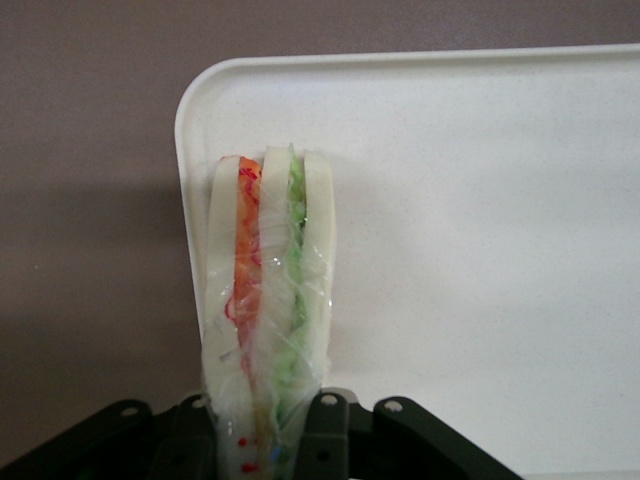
Q: Calculate the distance from the small triangular wrapped sandwich seen at (268, 301) to the spot at pixel (473, 250).
A: 125 millimetres
Q: Calculate the distance from the spot at pixel (42, 37) to the spot at pixel (540, 31).
A: 237 millimetres
Q: Calculate the distance from the spot at pixel (533, 34) to the spot at pixel (476, 424).
A: 216 millimetres
Q: Calculate the distance from the spot at pixel (366, 236) to the spot at pixel (119, 91).
A: 143 millimetres
